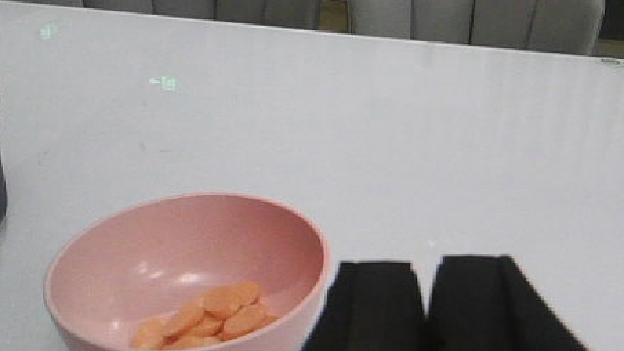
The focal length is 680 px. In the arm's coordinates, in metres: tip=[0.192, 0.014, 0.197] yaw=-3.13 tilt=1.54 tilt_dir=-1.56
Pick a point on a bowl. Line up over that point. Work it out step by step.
Bowl: pixel (148, 259)
Spot straight below the gripper: (427, 311)
Gap right in the image ≈ -0.145 m
Gap up in the image ≈ 0.225 m
Image right, in the arm's axes = (cos(yaw), sin(yaw)) = (cos(-3.13), sin(-3.13)) = (-1.000, -0.012)
Image up, in the arm's axes = (-sin(yaw), cos(yaw)) = (0.012, -1.000)
Move = gap right * image right + gap up * image up = -0.145 * (-1.000, -0.012) + 0.225 * (0.012, -1.000) = (0.148, -0.223) m
Goal = tip + move = (0.192, 0.014) + (0.148, -0.223) = (0.340, -0.209) m
Distance to move = sqrt(0.148^2 + (-0.223)^2) = 0.268 m
Lined up before the move (within 0.02 m)? 0.268 >= 0.02, so no
